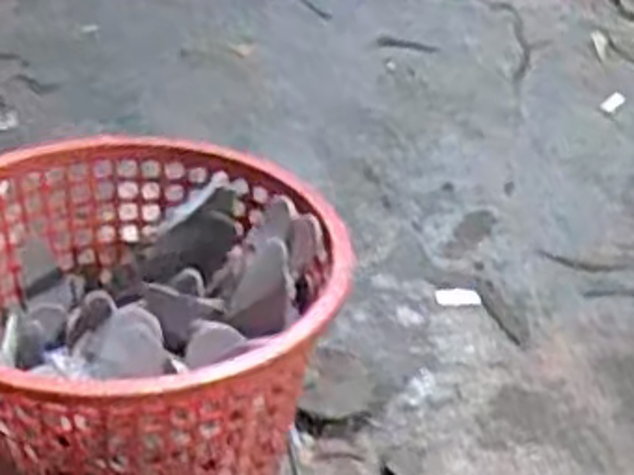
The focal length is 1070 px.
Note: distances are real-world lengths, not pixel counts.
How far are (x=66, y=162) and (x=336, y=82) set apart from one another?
48.1cm

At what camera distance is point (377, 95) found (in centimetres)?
112.6

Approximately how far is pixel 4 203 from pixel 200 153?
0.430ft

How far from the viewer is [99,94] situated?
1.154 metres

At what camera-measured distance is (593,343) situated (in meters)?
0.892

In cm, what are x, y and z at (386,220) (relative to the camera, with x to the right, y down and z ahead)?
(6.5, -1.6, 99.9)

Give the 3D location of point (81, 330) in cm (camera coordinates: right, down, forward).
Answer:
(-13.3, 5.3, 59.7)

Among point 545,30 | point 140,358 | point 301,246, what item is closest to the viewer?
point 140,358

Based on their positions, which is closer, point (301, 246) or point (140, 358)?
point (140, 358)

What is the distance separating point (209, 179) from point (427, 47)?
1.782 ft

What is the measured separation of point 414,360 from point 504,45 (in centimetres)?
45.8

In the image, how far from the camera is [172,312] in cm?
64.2

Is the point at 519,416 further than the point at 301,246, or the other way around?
the point at 519,416

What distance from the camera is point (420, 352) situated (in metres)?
0.883

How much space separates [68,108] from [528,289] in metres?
0.533

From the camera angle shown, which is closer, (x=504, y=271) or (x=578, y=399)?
(x=578, y=399)

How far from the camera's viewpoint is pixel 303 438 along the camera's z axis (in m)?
0.809

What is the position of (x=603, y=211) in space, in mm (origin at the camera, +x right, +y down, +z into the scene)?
(269, -24, 1013)

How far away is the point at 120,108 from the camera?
3.768ft

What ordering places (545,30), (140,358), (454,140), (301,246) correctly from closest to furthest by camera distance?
(140,358) < (301,246) < (454,140) < (545,30)

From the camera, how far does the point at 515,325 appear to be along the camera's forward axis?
90.1 centimetres

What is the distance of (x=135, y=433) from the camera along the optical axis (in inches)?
21.22

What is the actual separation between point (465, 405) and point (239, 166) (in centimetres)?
28.9
